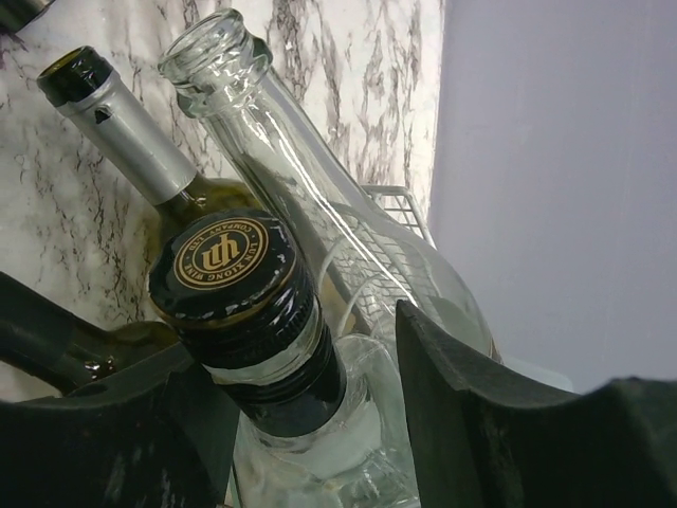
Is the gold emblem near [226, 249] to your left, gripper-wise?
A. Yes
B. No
A
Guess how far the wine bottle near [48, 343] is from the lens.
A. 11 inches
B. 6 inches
B
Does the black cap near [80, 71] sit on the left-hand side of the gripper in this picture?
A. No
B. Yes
B
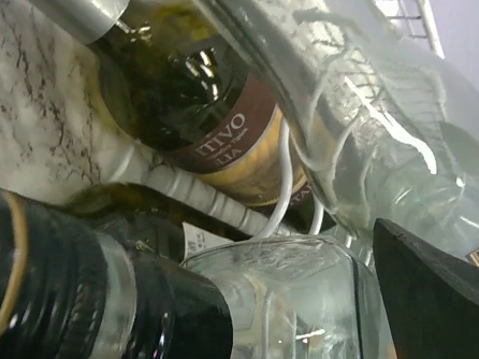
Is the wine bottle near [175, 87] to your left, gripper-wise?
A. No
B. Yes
B
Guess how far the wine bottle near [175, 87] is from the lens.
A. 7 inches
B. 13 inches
A
